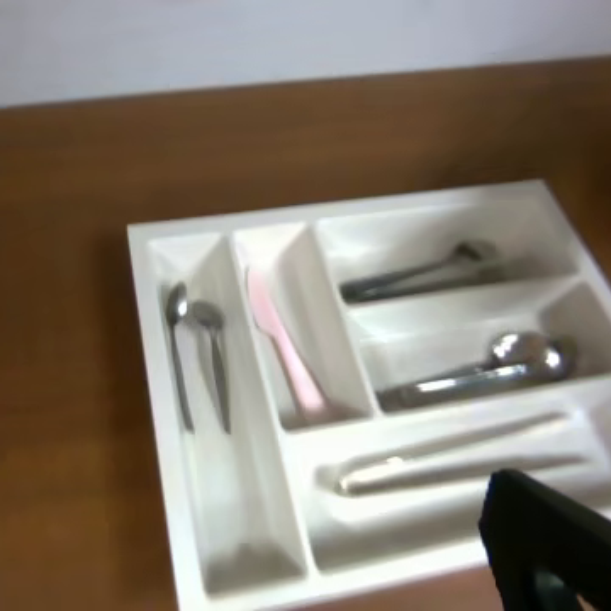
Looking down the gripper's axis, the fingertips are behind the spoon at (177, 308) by 38.3 centimeters.
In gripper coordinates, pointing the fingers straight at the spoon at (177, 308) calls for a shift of 4.5 centimeters left and 15.1 centimeters down.
